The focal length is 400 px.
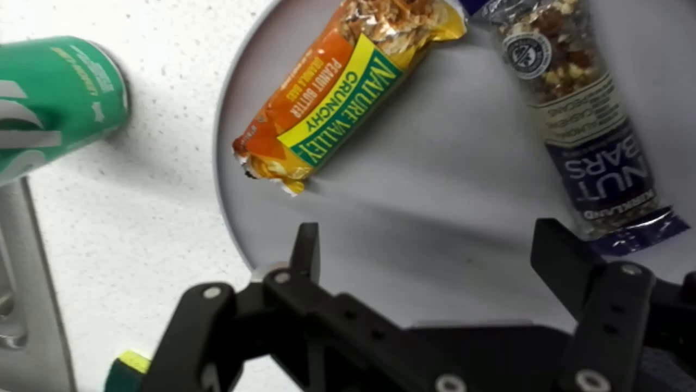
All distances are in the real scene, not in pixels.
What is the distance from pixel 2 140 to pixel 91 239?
0.507ft

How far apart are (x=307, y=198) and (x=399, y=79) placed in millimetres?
97

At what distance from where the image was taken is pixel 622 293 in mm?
95

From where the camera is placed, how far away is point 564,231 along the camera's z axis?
14.4 centimetres

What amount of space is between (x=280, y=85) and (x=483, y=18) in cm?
9.4

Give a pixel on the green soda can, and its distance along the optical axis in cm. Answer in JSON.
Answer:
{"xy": [60, 104], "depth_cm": 18.5}

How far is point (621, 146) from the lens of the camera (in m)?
0.173

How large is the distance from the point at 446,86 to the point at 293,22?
78mm

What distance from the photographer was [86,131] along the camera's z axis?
0.204m

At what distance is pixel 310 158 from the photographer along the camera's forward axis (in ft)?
0.653

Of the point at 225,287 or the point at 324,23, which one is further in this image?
the point at 324,23

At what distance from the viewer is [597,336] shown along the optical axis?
80mm

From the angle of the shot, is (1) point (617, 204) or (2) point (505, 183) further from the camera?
(2) point (505, 183)

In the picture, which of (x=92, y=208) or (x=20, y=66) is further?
(x=92, y=208)

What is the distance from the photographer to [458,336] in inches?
3.55

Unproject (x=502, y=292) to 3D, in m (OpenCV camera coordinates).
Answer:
(0.093, 0.062, 0.245)

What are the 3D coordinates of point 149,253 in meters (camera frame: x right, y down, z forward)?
(-0.148, 0.046, 0.291)

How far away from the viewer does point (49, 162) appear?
193 millimetres
